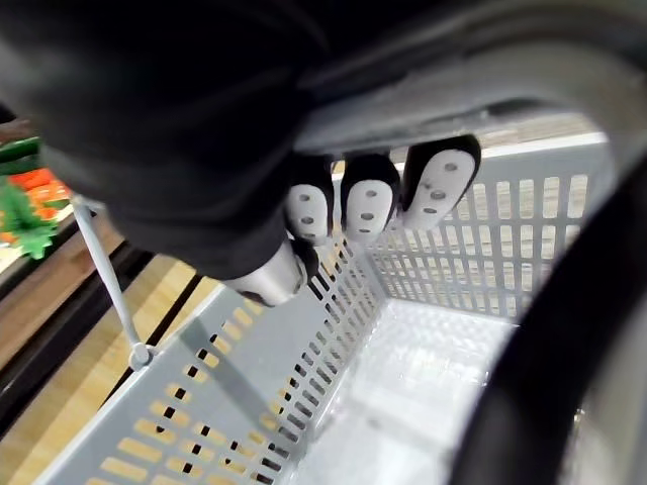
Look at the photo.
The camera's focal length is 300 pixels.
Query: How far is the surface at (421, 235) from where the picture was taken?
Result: 0.275 meters
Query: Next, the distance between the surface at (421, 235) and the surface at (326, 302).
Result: 0.110 meters
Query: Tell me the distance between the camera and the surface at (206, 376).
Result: 0.216 meters
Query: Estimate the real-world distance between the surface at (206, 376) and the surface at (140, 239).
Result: 0.170 meters
